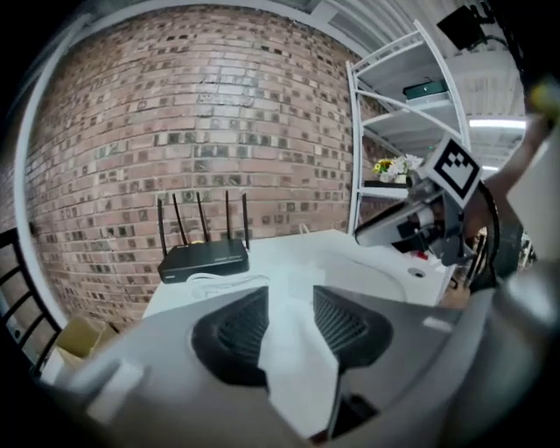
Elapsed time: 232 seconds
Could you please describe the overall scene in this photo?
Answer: A gripper with dark, ridged fingers reaches over a white table, where a black router with several upright antennas and a white cable sits. Behind it is a brick wall, with a white shelf unit holding flowers to the right. Another gripper-like device carrying a black-and-white square marker is also visible on the right.
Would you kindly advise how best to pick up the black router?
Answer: By its body, not the antennas.
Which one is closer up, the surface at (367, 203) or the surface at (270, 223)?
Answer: surface at (270, 223)
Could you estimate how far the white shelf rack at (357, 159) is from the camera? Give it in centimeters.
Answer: 67.0
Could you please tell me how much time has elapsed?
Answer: The elapsed time is 232 seconds.
